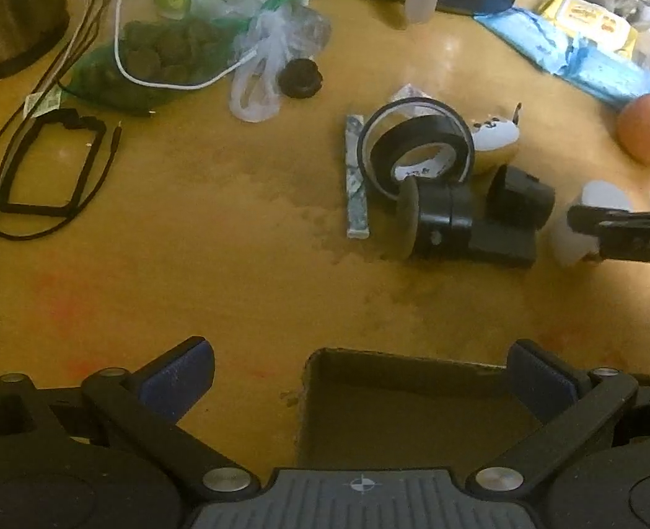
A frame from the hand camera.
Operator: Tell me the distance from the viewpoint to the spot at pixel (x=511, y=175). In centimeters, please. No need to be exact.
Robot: around 33cm
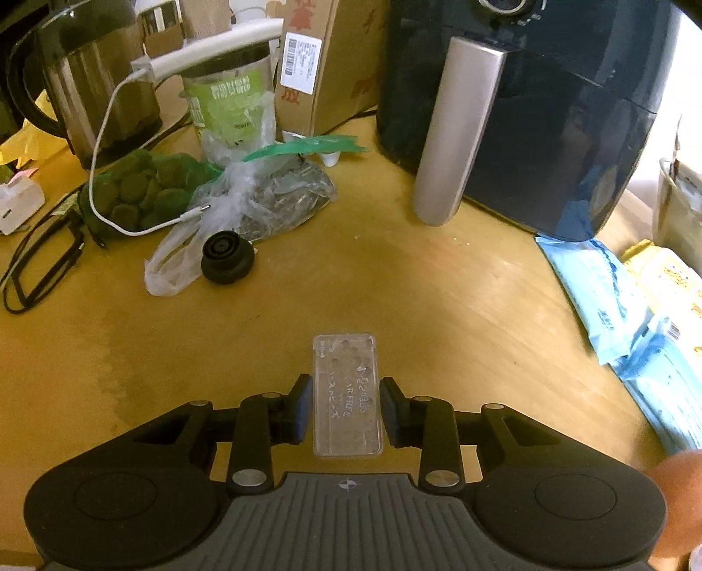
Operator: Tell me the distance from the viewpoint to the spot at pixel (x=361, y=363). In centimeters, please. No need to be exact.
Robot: around 14cm
